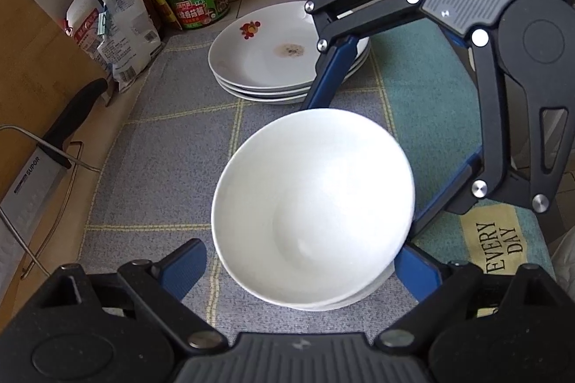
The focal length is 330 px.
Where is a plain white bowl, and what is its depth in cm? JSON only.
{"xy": [313, 203], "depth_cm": 18.9}
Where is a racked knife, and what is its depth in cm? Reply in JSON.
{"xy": [47, 169], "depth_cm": 25.7}
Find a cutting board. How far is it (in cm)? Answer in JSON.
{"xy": [28, 92], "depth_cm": 25.3}
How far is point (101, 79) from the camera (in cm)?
33.4
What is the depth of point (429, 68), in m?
0.34
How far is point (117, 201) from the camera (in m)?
0.30
